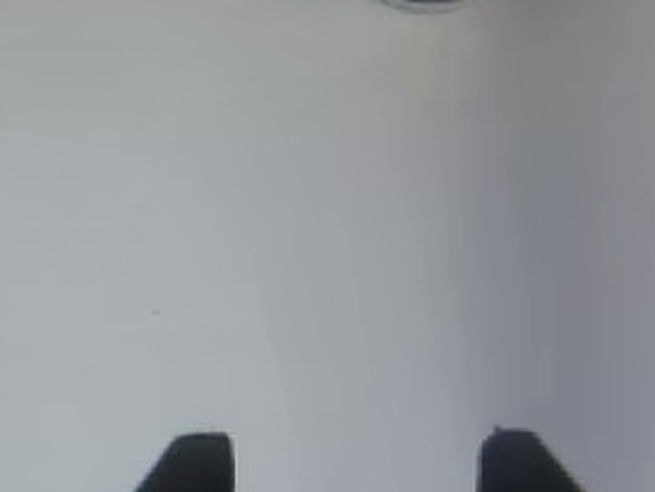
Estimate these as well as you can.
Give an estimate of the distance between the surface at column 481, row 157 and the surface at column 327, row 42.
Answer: roughly 0.06 meters
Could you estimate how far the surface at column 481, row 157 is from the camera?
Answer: roughly 0.39 meters
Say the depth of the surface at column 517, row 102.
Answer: roughly 0.39 meters
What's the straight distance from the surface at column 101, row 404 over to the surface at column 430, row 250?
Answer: roughly 0.12 meters
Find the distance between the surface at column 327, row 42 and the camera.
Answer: roughly 0.39 meters
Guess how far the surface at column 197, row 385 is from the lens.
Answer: roughly 0.39 meters
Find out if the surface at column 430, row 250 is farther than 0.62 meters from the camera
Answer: no
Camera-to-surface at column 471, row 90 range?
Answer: roughly 0.39 meters
